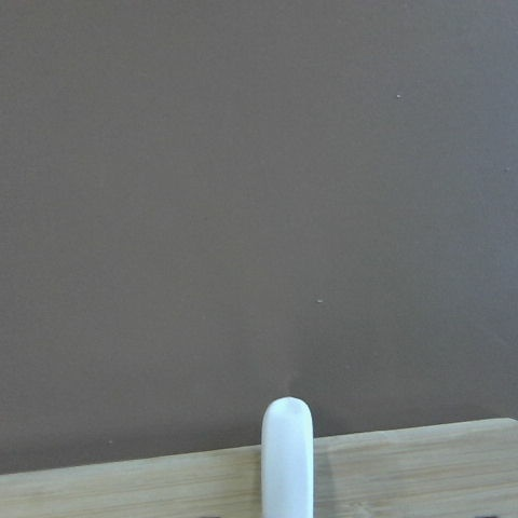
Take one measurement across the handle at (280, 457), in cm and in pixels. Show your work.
Actual size: about 1.7 cm
Endpoints: (261, 457), (312, 457)
Size in pixels = 312 - 261 = 51 px
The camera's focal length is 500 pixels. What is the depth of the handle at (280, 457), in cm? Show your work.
Distance from the camera = focal length * actual size / size in pixels = 500 * 1.7 / 51 = 16.7 cm
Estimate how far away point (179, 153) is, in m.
0.204
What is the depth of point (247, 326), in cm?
19.4
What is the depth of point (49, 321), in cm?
19.1
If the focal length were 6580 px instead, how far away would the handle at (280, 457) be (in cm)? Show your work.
Distance from the camera = focal length * actual size / size in pixels = 6580 * 1.7 / 51 = 219.3 cm
